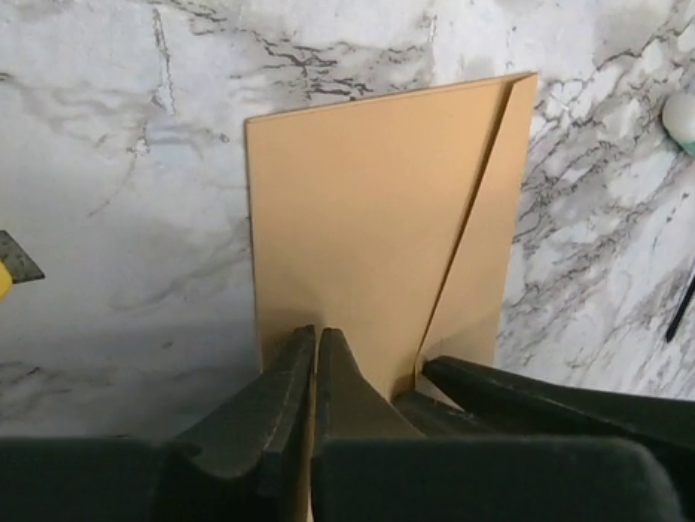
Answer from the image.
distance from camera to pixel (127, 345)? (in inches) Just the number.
4.6
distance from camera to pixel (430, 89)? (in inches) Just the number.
6.1
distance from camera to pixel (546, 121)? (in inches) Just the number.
8.0
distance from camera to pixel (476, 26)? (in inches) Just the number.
6.3
